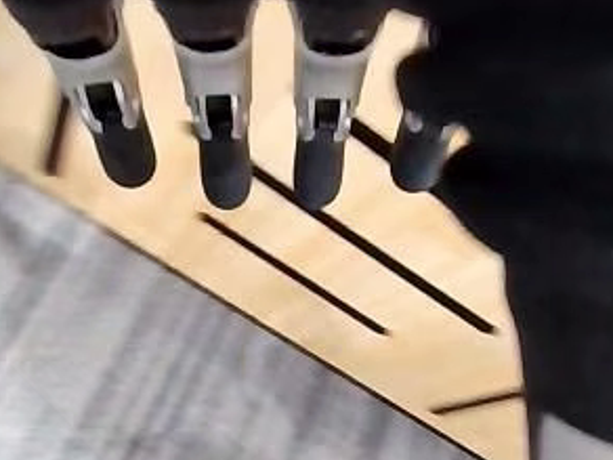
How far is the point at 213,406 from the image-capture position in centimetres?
65.0

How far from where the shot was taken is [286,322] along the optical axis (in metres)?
0.652

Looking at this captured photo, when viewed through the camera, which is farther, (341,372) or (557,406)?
(341,372)

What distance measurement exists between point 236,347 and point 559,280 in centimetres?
63.9

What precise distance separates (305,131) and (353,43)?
3.8 centimetres

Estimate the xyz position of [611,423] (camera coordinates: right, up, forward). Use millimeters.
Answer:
(36, -23, 73)

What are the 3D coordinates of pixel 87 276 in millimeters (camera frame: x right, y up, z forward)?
(-229, -49, 661)

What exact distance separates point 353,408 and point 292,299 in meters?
0.174

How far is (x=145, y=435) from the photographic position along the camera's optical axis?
61.2 cm

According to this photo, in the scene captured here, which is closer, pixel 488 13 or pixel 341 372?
pixel 488 13

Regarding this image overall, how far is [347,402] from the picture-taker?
27.70 inches

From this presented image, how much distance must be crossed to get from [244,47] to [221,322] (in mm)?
571

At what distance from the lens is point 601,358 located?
0.069 metres

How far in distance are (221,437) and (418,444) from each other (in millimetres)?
234

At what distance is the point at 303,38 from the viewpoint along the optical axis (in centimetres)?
14.0

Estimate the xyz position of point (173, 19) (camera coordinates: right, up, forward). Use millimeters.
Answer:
(-24, 37, 123)

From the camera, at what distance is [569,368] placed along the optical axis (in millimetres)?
73

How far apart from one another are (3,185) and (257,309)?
293 millimetres

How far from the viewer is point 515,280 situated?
0.239 ft

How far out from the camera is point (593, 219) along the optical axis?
0.062 meters
